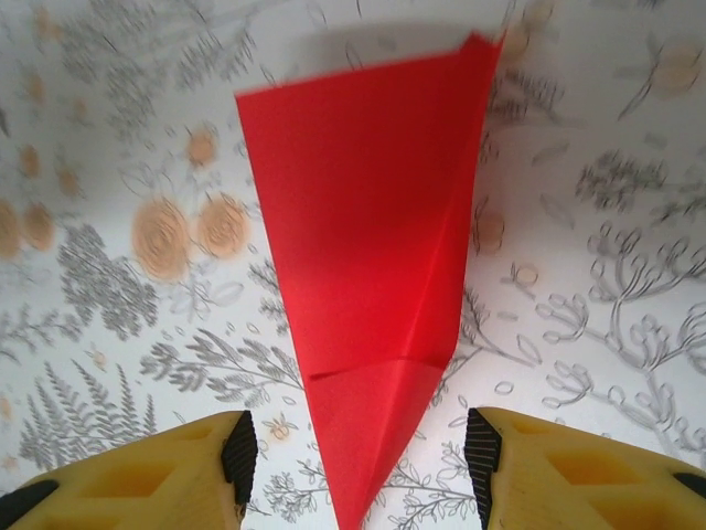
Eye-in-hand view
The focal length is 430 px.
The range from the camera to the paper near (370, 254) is 6 inches.
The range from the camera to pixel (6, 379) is 12 inches.
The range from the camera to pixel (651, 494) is 2 inches.
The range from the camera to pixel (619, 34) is 5 inches.
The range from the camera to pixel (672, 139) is 5 inches.
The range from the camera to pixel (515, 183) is 6 inches.
